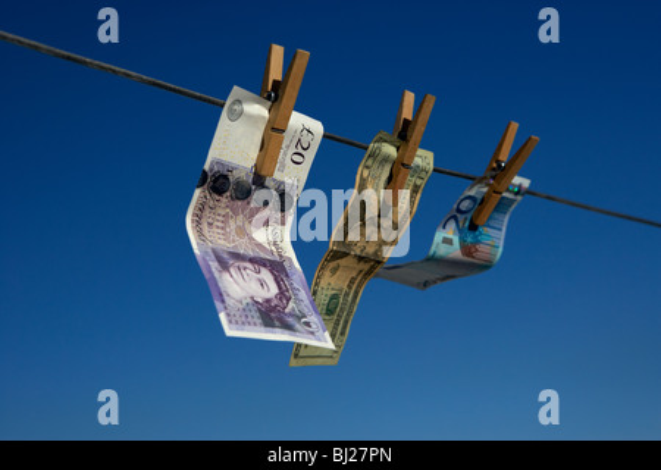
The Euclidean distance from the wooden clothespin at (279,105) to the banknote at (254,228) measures seven centimetres.
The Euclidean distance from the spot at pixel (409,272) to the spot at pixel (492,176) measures nine centimetres.
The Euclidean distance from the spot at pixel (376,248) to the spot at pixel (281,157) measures ten centimetres.
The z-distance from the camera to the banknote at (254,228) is sixty-two centimetres.
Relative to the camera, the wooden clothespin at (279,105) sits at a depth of sixty-one centimetres.
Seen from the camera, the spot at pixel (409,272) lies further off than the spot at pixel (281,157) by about eleven centimetres.
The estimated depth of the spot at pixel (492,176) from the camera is seventy-five centimetres.
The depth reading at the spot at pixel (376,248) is sixty-eight centimetres.
